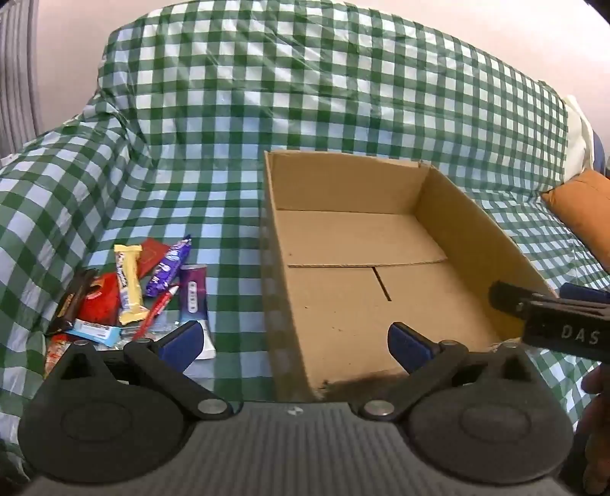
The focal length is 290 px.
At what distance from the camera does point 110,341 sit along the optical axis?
0.789ft

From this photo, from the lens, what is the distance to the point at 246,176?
568mm

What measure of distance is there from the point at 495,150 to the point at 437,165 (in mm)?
223

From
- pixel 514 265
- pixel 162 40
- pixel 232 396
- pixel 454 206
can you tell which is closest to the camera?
pixel 232 396

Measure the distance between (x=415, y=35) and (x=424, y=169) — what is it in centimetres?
39.9

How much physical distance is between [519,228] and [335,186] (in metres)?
0.53

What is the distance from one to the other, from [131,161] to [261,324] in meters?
0.44

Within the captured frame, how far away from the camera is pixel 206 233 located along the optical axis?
429 millimetres

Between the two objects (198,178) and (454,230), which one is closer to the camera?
(454,230)

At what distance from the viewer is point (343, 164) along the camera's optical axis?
0.41 m

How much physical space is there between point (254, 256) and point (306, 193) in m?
0.13

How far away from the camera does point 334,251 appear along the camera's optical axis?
0.39 metres

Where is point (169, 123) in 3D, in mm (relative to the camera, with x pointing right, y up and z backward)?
(-272, 281, -510)

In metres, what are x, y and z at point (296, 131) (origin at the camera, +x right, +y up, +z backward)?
(-0.002, 0.265, -0.563)

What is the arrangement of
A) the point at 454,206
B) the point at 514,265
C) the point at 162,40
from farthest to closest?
the point at 162,40 > the point at 454,206 > the point at 514,265

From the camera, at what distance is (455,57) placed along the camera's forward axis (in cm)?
51.3

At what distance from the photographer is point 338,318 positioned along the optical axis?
303mm

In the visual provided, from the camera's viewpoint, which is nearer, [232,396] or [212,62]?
[232,396]

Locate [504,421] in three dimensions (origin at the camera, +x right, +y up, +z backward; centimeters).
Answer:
(4.7, -3.8, -4.3)

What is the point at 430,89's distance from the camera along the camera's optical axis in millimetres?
551

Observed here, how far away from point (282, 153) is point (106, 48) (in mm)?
506

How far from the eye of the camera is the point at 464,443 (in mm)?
41

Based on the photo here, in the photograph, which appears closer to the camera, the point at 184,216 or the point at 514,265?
the point at 514,265
